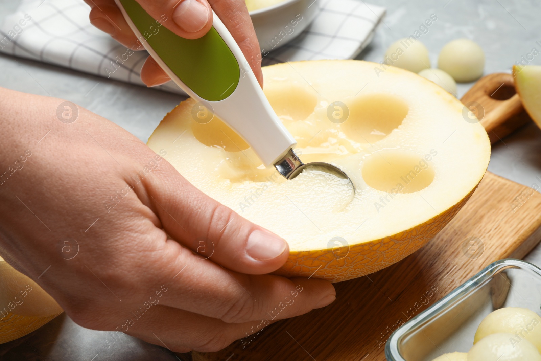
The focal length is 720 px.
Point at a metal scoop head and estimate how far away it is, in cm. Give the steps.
Position in the image: (297, 166)
Edges: (275, 163), (350, 178)
Apparent span = √((350 - 275)² + (178 - 163)²) = 76 px
Physical span ≈ 3.0 cm
Depth = focal length × physical span / apparent span = 720 × 3.0 / 76 = 28.4 cm
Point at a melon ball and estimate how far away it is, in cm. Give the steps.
Position in the image: (462, 60)
Edges: (440, 51), (484, 68)
Apparent span = √((484 - 440)² + (68 - 51)²) = 47 px
Physical span ≈ 2.7 cm
Depth = focal length × physical span / apparent span = 720 × 2.7 / 47 = 41.4 cm
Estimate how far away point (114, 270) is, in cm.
23.3
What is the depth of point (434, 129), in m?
0.290
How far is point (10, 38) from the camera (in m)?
0.459
